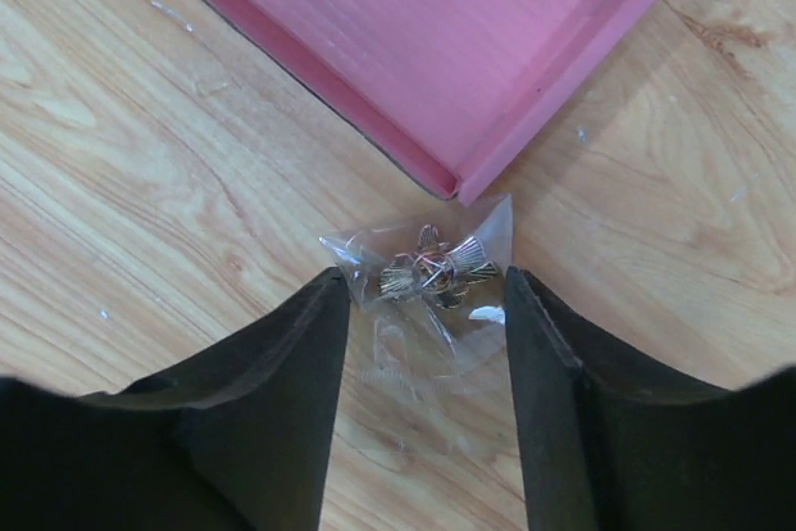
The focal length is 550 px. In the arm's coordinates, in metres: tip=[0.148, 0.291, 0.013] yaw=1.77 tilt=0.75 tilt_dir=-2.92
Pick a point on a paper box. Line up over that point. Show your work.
Paper box: at (426, 31)
Spot straight below the gripper: (403, 284)
Offset right in the picture ≈ 0.006 m
Offset up in the picture ≈ 0.067 m
Picture right, in the arm's axes = (cos(yaw), sin(yaw)) = (cos(1.77), sin(1.77)) = (-0.198, 0.980)
Picture up, in the arm's axes = (-sin(yaw), cos(yaw)) = (-0.980, -0.198)
Move = offset right × picture right + offset up × picture up = 0.006 × (-0.198, 0.980) + 0.067 × (-0.980, -0.198) = (-0.067, -0.007) m
New position = tip + move = (0.148, 0.291) + (-0.067, -0.007) = (0.081, 0.284) m
Length of the move = √((-0.067)² + (-0.007)²) = 0.067 m
Lined up to begin with (within 0.02 m)? 0.067 ≥ 0.02, so no
